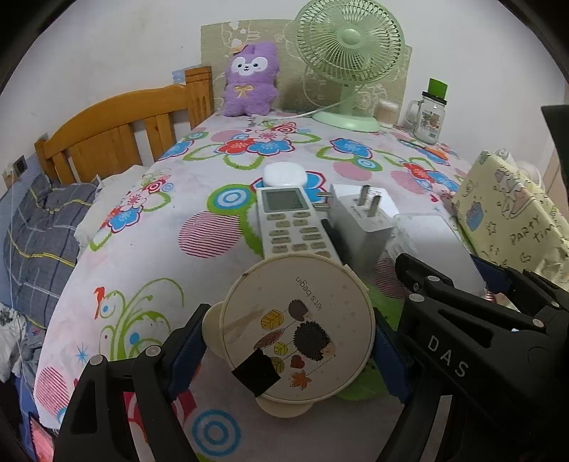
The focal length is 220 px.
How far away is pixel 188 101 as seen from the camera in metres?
0.46

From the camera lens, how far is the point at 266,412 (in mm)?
91

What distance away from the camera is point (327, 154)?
0.30 metres

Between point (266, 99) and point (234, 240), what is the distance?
1.409 ft

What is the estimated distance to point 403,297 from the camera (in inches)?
5.59

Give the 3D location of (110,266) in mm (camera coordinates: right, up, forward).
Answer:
(-155, -15, 146)

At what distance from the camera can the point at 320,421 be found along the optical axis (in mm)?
88

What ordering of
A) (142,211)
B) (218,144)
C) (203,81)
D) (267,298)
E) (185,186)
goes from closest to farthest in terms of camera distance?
(267,298) < (142,211) < (185,186) < (218,144) < (203,81)

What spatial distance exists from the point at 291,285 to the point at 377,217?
7.6cm

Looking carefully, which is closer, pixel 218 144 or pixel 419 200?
pixel 419 200

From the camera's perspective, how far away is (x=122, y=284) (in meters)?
0.14

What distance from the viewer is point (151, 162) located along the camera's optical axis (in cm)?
61.2

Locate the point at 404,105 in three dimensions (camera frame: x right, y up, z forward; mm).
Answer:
(357, 437, 488)

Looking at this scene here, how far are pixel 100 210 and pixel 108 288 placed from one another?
0.28 metres

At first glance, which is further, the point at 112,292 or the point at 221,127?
the point at 221,127

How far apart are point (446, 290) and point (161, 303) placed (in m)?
0.17

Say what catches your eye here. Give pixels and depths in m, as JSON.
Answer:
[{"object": "flat lid", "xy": [297, 329], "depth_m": 0.092}]

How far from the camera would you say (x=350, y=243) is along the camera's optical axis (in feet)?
0.46
